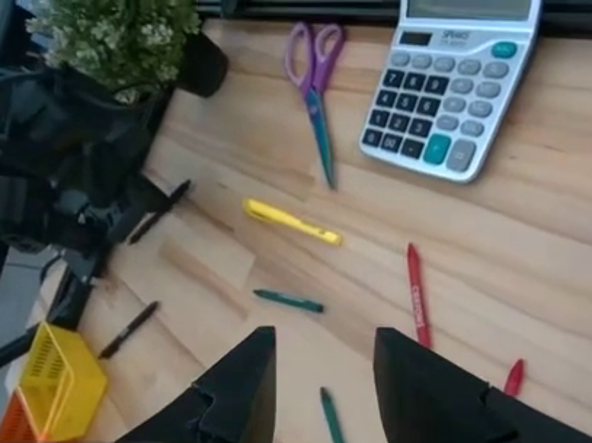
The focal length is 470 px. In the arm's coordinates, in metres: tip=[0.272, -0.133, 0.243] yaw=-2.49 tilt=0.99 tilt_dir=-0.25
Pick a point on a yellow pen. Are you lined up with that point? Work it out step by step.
Yellow pen: pixel (262, 211)
Where the gripper would land if it went straight down: (590, 402)
Gap right in the picture: about -0.254 m
Gap up in the picture: about 0.203 m
Picture right, in the arm's axes = (cos(yaw), sin(yaw)) = (cos(-2.49), sin(-2.49)) = (-0.795, -0.606)
Picture up, in the arm's axes = (-sin(yaw), cos(yaw)) = (0.606, -0.795)
Move = gap right * picture right + gap up * picture up = -0.254 * (-0.795, -0.606) + 0.203 * (0.606, -0.795) = (0.325, -0.007) m
Target = tip + move = (0.272, -0.133) + (0.325, -0.007) = (0.597, -0.140) m
Distance to move = sqrt(0.325^2 + (-0.007)^2) = 0.325 m
Lined up (within 0.02 m)? 0.325 >= 0.02, so no
